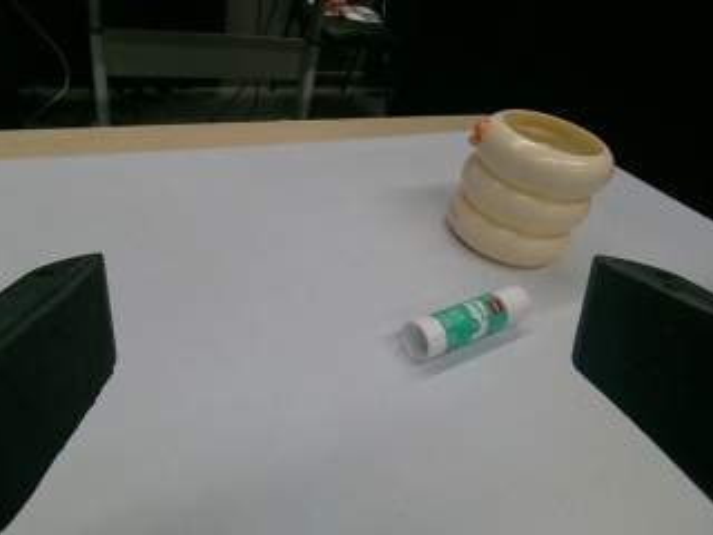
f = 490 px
**Question:** What's the distance from my viewpoint to the surface at <92, 493>?
A: 0.193 m
B: 0.297 m
C: 0.125 m
**Answer:** A

**Question:** Please determine how far apart the surface at <92, 493> and the surface at <313, 339> are.
A: 0.141 m
B: 0.089 m
**Answer:** A

**Question:** Estimate the distance from the camera to the surface at <620, 422>.
A: 0.304 m
B: 0.166 m
**Answer:** A

**Question:** What's farther from the viewpoint: the surface at <257, 464> or the surface at <542, 286>?
A: the surface at <542, 286>
B: the surface at <257, 464>
**Answer:** A

**Question:** For this photo, is the surface at <618, 217> or the surface at <569, 371> closer to the camera?
A: the surface at <618, 217>
B: the surface at <569, 371>
**Answer:** B

